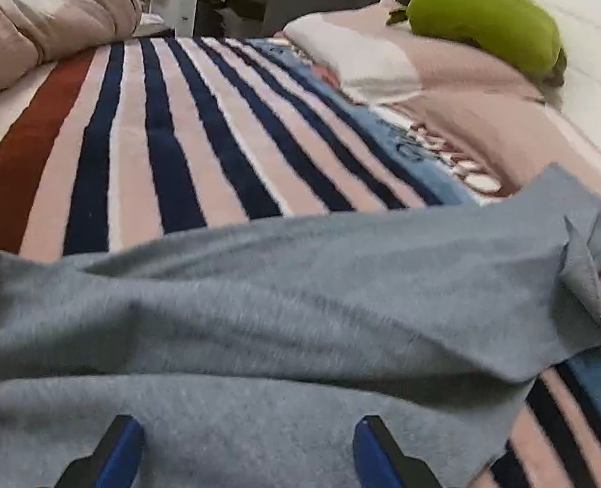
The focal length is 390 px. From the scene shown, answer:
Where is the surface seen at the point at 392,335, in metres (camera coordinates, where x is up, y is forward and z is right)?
(-0.041, 0.174, 0.044)

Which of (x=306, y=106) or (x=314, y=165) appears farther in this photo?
(x=306, y=106)

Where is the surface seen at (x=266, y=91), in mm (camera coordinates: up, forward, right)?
(258, 612, -50)

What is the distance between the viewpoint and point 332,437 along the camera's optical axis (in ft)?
0.432

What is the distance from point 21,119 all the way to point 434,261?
1.657 ft

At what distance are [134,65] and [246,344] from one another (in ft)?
2.317

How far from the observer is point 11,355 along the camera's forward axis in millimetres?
126

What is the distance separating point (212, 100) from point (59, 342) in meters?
0.469

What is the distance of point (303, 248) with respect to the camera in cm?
26.1

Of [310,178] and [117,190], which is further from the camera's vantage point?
[310,178]

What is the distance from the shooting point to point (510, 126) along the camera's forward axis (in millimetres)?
549

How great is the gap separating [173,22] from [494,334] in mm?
2828

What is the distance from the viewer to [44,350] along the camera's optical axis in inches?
5.16

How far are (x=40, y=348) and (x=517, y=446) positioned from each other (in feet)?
0.858

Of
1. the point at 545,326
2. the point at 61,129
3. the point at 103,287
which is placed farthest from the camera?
the point at 61,129

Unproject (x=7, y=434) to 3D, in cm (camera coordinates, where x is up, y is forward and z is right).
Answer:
(-7.4, 11.0, -12.0)

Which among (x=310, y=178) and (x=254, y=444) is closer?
(x=254, y=444)

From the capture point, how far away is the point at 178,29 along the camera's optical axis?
2.316 m

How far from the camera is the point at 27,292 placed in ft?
0.479

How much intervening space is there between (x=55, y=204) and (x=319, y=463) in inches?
10.65

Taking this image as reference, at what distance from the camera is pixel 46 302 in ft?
0.484

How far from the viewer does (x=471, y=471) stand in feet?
0.485

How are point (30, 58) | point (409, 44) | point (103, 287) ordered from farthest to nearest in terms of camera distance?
point (409, 44) → point (30, 58) → point (103, 287)
